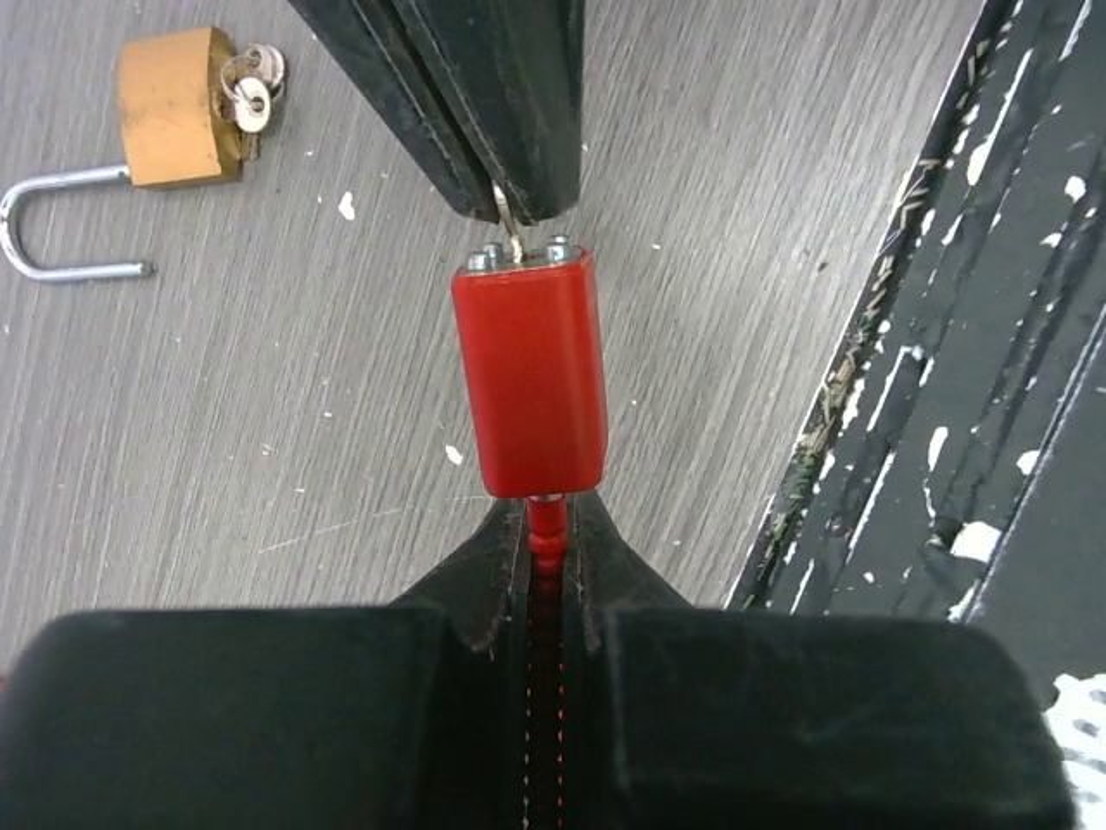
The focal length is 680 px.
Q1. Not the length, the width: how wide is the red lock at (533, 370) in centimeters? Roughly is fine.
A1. About 2cm.

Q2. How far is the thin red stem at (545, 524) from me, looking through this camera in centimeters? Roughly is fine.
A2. About 10cm.

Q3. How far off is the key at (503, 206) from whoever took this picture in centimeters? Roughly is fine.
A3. About 9cm.

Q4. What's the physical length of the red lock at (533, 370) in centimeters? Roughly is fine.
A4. About 3cm.

